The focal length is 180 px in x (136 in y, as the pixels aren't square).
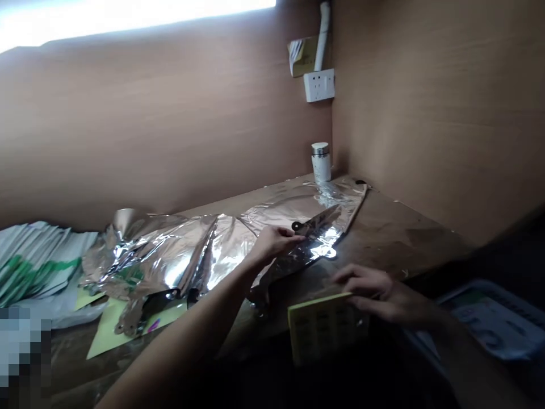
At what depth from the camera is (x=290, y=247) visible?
0.387m

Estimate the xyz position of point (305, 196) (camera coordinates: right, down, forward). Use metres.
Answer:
(0.125, -0.040, 0.638)

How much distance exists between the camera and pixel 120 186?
2.308 feet

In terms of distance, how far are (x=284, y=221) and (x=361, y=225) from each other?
21.6cm

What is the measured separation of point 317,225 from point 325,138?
466 millimetres

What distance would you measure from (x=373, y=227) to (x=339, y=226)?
3.50 inches

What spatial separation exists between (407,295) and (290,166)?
0.628 m

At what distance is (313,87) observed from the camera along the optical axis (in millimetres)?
503

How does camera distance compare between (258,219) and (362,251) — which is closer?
(362,251)

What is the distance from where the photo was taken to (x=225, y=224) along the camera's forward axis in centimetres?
57.7

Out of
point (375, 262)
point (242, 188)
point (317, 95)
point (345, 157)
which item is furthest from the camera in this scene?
point (242, 188)

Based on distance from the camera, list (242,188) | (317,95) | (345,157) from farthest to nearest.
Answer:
(242,188) > (345,157) > (317,95)

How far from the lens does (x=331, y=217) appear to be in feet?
1.698

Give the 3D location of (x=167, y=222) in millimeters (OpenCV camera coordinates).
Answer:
(-364, 84, 670)

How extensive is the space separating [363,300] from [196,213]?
65.9 centimetres

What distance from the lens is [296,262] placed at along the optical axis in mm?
434

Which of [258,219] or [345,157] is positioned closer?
[258,219]

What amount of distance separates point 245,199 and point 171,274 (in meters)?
0.384

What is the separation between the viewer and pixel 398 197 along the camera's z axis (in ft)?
1.647

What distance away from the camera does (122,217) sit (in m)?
0.601

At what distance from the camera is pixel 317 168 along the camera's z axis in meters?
0.633

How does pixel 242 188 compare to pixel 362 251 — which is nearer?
pixel 362 251

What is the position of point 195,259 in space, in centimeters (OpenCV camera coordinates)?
(-19.1, 18.5, 47.4)
